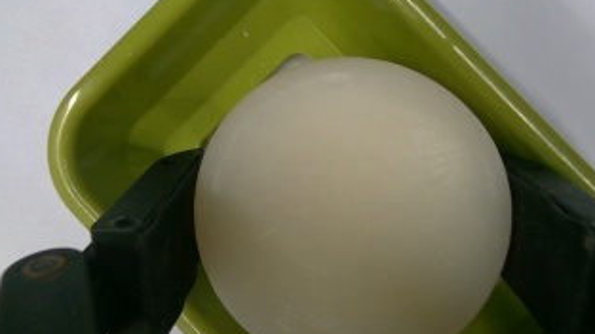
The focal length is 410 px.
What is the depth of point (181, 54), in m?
0.106
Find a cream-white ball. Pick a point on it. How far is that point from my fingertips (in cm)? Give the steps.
Where the fingertips would meet: pixel (335, 175), depth ≈ 11.2 cm
Cream-white ball: pixel (352, 200), depth ≈ 7.3 cm
Ahead = object depth - fingertip depth = 7.3 - 11.2 = -3.9 cm
Right of the fingertips ≈ 0.0 cm
Down from the fingertips ≈ 0.1 cm
Total distance = √(ahead² + right² + down²) = √((-3.9)² + 0.0² + 0.1²) = 3.9 cm
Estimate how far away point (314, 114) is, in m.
0.075
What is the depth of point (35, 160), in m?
0.133
